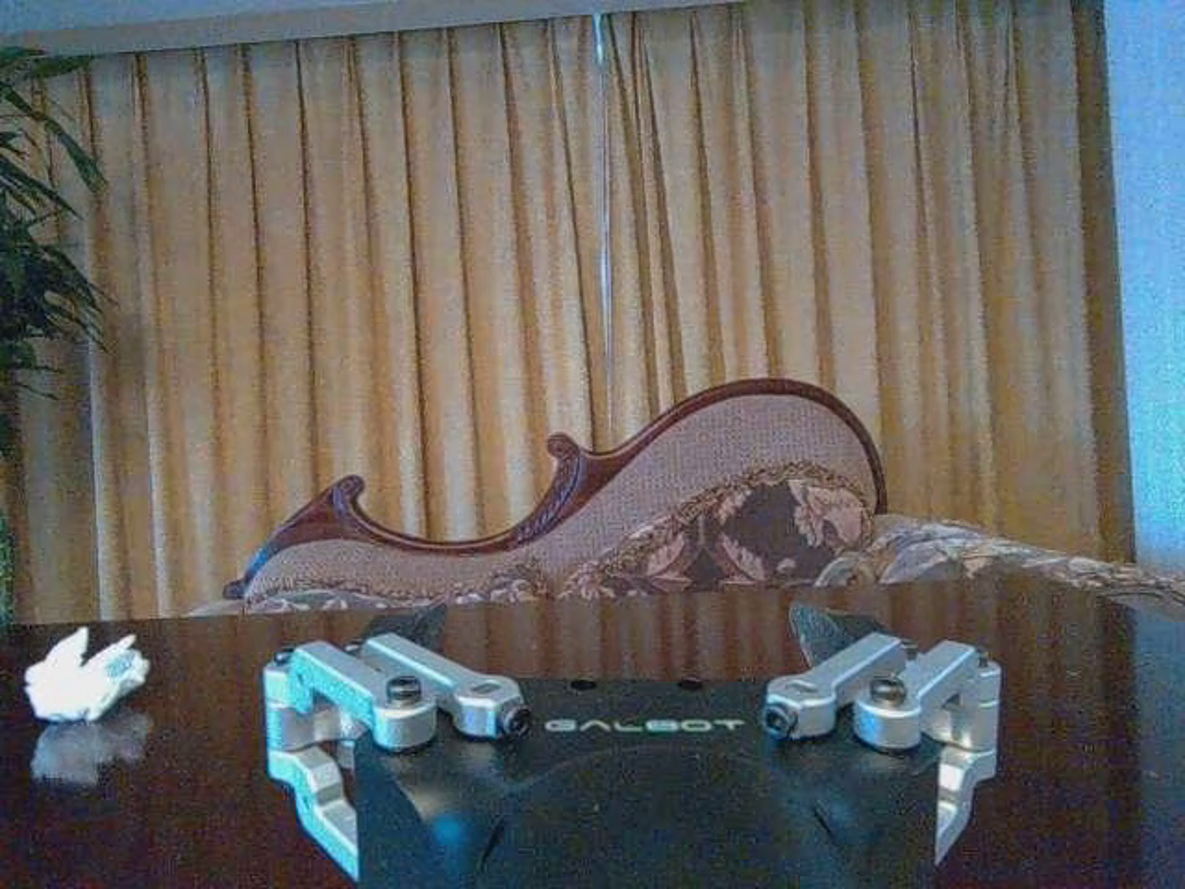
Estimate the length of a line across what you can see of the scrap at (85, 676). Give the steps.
Real span ~ 5.1 cm
Edges: (59, 643), (110, 707)
Span in the image = sqrt((110 - 59)**2 + (707 - 643)**2) = 82 px
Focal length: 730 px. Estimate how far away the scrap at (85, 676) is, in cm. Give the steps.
Distance from the camera = focal length * real span / span in the image = 730 * 5.1 / 82 = 45.4 cm
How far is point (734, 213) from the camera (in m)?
2.38
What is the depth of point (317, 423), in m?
2.42
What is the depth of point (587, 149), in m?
2.36
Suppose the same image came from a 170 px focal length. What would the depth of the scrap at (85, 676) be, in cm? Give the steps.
Distance from the camera = focal length * real span / span in the image = 170 * 5.1 / 82 = 10.6 cm
